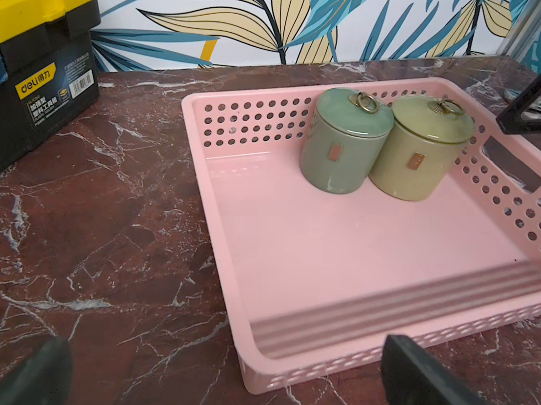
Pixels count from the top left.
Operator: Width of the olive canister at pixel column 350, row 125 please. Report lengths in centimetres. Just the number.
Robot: 7.4
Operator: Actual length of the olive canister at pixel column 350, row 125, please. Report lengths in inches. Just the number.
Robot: 4.2
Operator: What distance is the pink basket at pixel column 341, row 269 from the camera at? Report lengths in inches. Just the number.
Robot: 12.2
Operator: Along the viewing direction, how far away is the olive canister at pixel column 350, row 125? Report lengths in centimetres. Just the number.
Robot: 32.3
